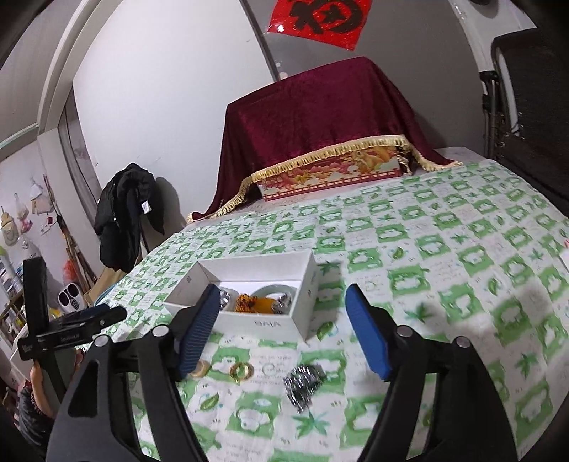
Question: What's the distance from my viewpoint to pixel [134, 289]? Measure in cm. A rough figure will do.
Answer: about 40cm

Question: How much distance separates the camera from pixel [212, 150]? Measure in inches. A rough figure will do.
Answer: about 35in

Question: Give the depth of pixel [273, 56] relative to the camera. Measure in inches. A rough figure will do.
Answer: about 24in

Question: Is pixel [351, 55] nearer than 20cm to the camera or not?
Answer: no

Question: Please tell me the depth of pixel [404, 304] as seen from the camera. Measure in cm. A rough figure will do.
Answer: about 18cm

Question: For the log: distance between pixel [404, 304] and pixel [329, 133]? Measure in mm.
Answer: about 431mm

